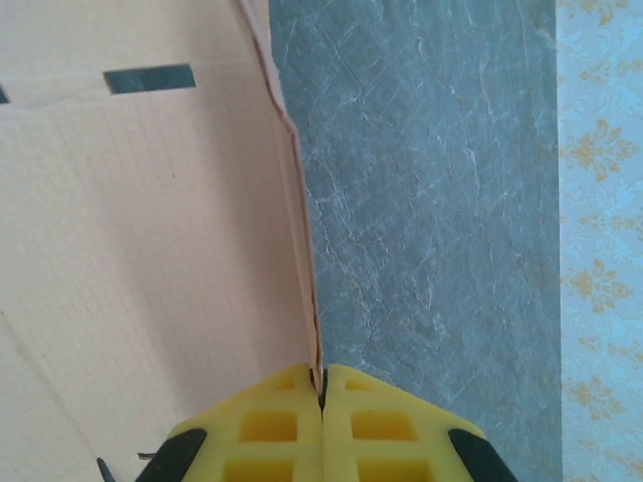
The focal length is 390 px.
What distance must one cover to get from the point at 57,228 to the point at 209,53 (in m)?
0.100

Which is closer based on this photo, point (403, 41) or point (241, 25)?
point (241, 25)

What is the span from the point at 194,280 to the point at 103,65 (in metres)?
0.099

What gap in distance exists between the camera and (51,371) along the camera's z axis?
0.158m

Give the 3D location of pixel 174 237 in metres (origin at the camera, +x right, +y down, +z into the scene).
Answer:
(-0.071, 0.000, 0.183)

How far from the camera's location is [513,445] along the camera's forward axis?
0.421 metres

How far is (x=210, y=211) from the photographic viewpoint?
0.193m

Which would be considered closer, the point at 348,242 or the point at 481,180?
the point at 348,242

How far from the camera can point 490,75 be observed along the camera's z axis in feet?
1.032

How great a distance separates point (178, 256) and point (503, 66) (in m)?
0.300

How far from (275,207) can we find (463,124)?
17.5 centimetres

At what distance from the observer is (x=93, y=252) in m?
0.163

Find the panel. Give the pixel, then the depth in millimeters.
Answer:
(152,222), 177 millimeters

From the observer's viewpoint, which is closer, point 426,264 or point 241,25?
point 241,25

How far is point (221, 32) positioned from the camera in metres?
0.181

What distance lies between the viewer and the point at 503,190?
0.347m

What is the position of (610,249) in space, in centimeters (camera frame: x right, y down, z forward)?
(29.1, 1.2, 39.7)

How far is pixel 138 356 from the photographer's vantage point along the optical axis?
175 millimetres
